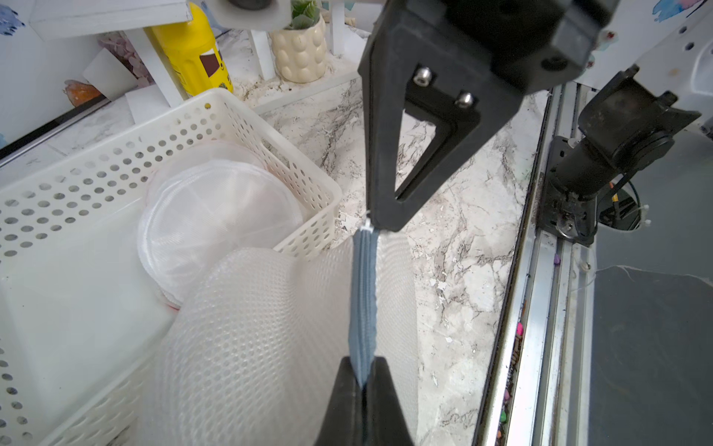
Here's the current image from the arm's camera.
Which vertical edge of the picture, left or right, is furthest from the yellow bottle at (186, 41)?
Right.
Say someone nudges the white perforated basket at (85, 319) straight toward the middle of the picture. Would it slide left or right?
Right.
